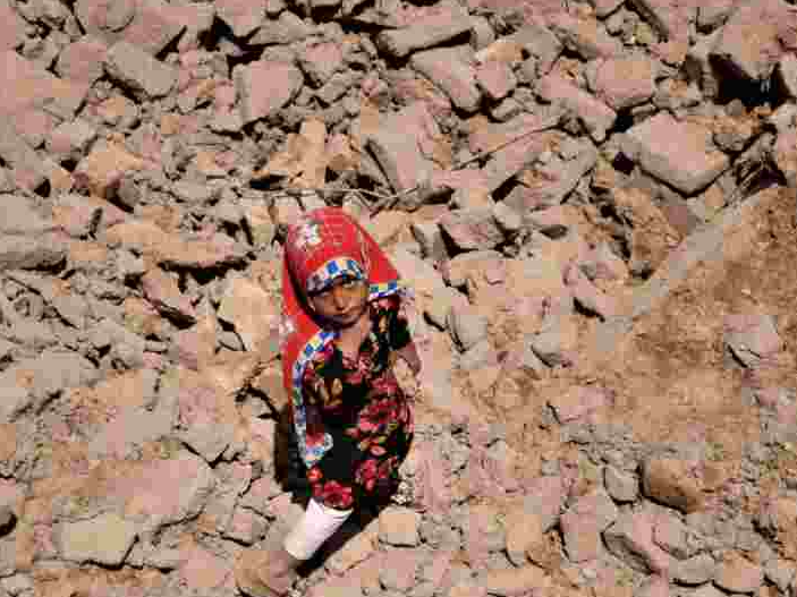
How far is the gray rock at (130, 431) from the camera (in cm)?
376.6
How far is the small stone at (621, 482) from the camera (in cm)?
360.2
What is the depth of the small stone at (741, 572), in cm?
336.9
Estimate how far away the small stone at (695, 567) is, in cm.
342.0
